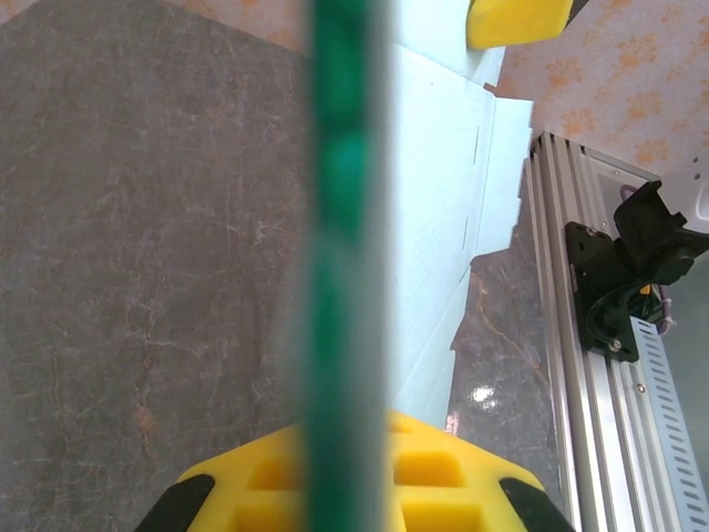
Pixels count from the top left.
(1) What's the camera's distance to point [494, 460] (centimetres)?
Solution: I'd estimate 6.8 centimetres.
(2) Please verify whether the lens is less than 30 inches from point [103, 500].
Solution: yes
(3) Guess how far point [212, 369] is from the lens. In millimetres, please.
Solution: It's roughly 358 millimetres from the lens.
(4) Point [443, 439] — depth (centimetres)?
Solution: Estimated at 7.5 centimetres.
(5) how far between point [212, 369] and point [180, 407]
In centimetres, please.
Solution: It's about 3.8 centimetres.
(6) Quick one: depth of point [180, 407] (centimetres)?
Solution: 33.5 centimetres from the camera.
